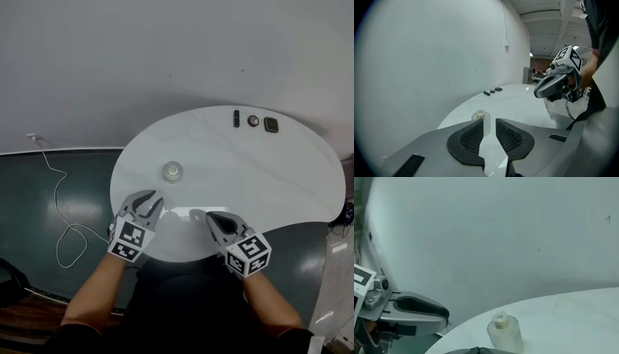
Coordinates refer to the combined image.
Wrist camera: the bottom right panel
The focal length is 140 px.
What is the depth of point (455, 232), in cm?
73.7
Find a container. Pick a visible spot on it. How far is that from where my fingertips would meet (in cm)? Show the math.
Where the fingertips would meet: at (473, 349), depth ≈ 10.7 cm
Container: at (504, 333), depth ≈ 27.1 cm
Ahead = object depth − fingertip depth = 27.1 − 10.7 = 16.4 cm
Right of the fingertips ≈ 5.2 cm
Down from the fingertips ≈ 4.7 cm
Straight-line distance = √(ahead² + right² + down²) = √(16.4² + 5.2² + 4.7²) = 17.8 cm
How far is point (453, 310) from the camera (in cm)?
112.5
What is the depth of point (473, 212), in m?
0.608
